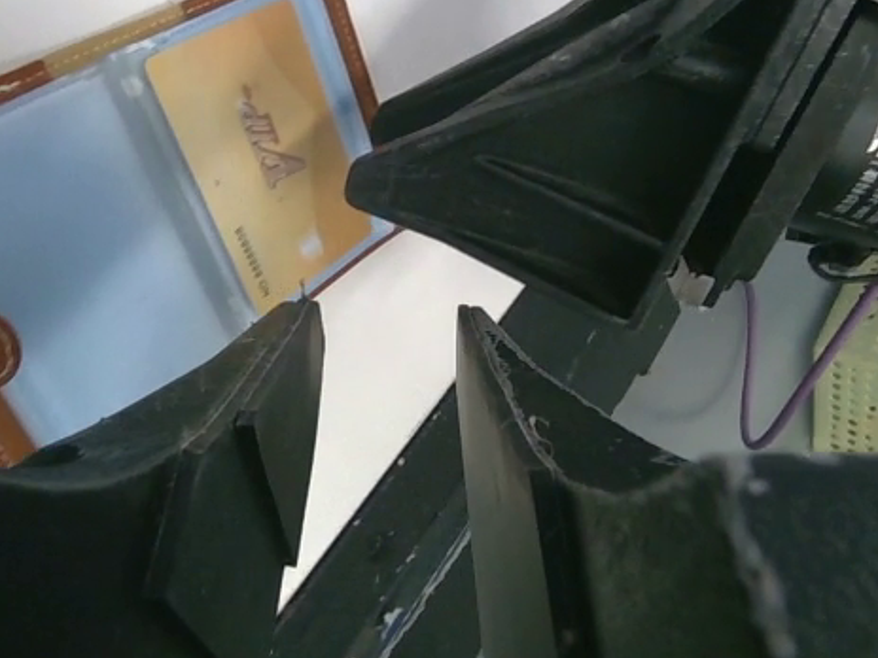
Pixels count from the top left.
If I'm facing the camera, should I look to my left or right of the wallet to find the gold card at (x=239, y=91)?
left

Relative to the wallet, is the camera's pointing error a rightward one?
yes

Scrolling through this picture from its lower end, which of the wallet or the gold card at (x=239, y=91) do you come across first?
the wallet

